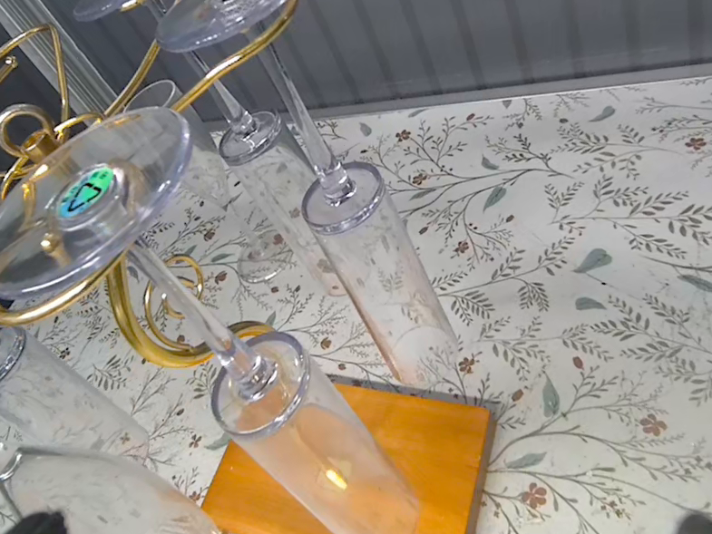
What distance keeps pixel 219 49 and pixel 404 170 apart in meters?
0.454

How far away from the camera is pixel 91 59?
2.989 feet

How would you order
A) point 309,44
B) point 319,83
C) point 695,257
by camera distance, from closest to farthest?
1. point 695,257
2. point 309,44
3. point 319,83

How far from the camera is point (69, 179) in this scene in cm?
19.2

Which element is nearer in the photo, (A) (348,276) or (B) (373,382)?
(A) (348,276)

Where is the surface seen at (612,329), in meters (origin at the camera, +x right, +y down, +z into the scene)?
(0.194, 0.042, 0.463)

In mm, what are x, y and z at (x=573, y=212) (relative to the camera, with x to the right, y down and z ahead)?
(193, -48, 536)

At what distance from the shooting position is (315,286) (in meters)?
0.614

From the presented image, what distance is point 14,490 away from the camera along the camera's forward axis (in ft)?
0.842

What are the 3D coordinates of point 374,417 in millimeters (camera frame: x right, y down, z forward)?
(14, 105, 480)

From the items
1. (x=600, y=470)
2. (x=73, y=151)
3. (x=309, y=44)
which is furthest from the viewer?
(x=309, y=44)

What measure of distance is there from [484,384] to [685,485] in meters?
0.146

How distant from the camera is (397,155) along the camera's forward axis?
2.226ft

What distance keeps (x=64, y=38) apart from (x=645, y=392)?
0.870m

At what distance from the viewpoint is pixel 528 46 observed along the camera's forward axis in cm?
64.8

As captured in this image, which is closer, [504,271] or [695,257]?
[695,257]

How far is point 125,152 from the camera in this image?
0.190 meters

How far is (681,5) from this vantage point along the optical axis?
1.829 feet

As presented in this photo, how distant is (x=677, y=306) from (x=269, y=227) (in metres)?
0.423

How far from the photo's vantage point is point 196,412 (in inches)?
23.02

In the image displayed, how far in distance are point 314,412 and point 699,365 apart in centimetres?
29.9

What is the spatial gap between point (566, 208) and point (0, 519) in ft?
1.946

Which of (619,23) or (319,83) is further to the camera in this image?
(319,83)
